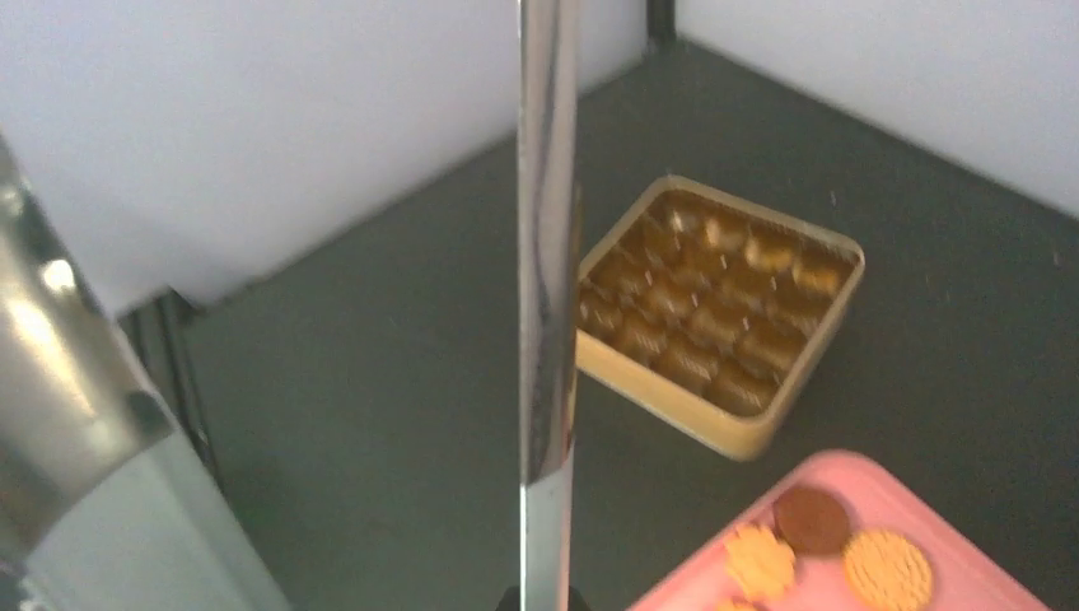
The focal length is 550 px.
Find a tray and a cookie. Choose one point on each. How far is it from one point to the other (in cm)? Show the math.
Tray: at (706, 325), depth ≈ 41.5 cm
Cookie: at (886, 565), depth ≈ 32.9 cm
Offset in the image plane ≈ 16.5 cm
Depth offset = 41.5 - 32.9 = 8.6 cm
Distance = √(offset in the image plane² + depth offset²) = √(16.5² + 8.6²) = 18.6 cm
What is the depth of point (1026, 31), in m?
0.434
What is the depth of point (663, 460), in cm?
40.7
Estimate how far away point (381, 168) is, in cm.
69.7
